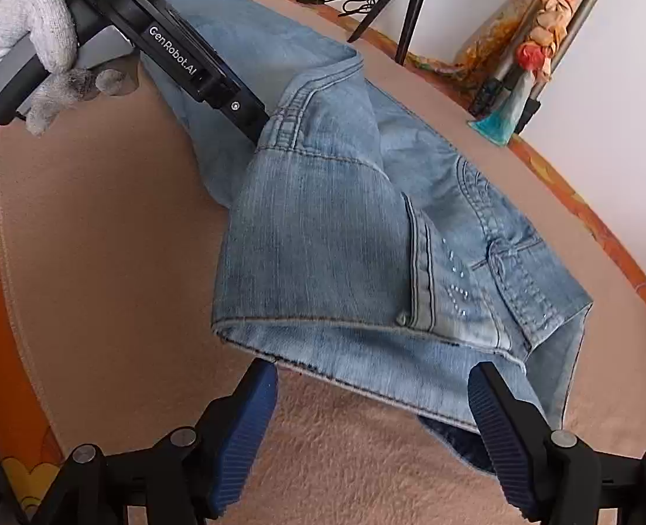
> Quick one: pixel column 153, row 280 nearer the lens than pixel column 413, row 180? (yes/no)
Yes
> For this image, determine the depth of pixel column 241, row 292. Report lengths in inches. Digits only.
4.5
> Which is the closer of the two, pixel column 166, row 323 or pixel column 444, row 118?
pixel column 166, row 323
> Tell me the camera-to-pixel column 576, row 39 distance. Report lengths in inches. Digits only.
13.0
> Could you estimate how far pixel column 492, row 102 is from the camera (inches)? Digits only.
15.8
